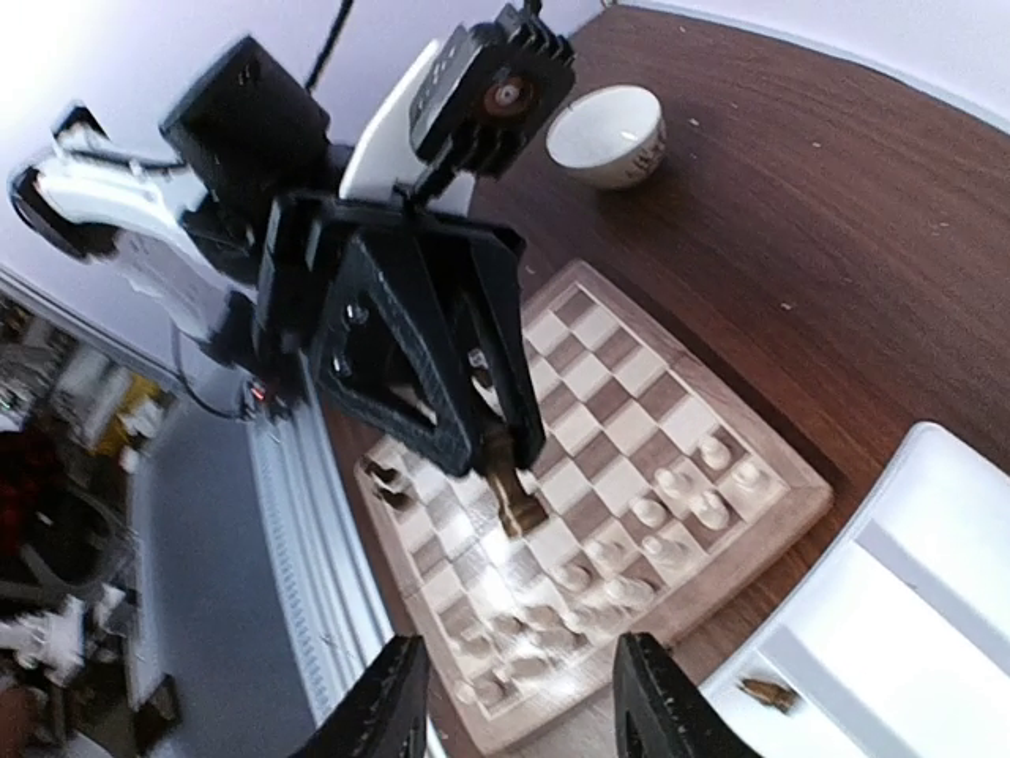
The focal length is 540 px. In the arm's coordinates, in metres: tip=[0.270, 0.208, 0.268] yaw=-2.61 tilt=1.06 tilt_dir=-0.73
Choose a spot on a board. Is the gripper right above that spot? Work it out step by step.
Board: pixel (786, 479)
Spot straight below the gripper: (726, 656)
Gap right in the picture: about 0.056 m
Gap up in the picture: about 0.098 m
Picture right, in the arm's axes = (cos(yaw), sin(yaw)) = (cos(-2.61), sin(-2.61)) = (-0.862, -0.507)
Picture up, in the arm's axes = (-sin(yaw), cos(yaw)) = (0.507, -0.862)
Move = gap right * picture right + gap up * picture up = 0.056 * (-0.862, -0.507) + 0.098 * (0.507, -0.862) = (0.001, -0.113) m
Target = tip + move = (0.270, 0.208) + (0.001, -0.113) = (0.271, 0.095) m
Length of the move = sqrt(0.001^2 + (-0.113)^2) = 0.113 m
Lined up (within 0.02 m)? 0.113 >= 0.02, so no
